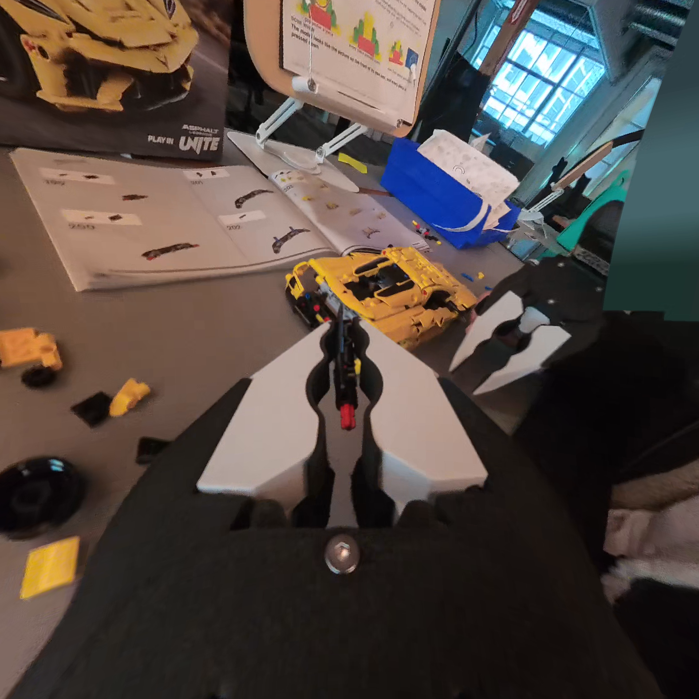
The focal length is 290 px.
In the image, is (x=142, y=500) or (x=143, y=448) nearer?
(x=142, y=500)

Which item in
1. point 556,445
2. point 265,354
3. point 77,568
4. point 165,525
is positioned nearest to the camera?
point 165,525

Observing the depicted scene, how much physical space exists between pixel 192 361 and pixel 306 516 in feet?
0.431

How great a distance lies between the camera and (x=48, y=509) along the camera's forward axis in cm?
12.6

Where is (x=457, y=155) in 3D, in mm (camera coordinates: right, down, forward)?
(255, -460, 696)

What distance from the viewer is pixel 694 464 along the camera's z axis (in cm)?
25.6

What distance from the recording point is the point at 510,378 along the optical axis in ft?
0.908

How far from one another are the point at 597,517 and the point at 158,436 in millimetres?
347

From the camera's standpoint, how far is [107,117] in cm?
30.6

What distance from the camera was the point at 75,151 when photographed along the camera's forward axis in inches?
12.16

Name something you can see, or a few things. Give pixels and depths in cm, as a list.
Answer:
- black strip (346, 374): 11.9 cm

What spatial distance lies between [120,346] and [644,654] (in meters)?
0.378

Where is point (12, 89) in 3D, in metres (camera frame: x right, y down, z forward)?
(-0.287, -0.221, 0.249)

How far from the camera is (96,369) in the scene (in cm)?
18.1

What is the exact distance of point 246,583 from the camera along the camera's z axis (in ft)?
0.151

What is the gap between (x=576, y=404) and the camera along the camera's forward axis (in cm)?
36.8

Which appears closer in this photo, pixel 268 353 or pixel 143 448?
pixel 143 448

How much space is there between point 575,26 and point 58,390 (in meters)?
7.191
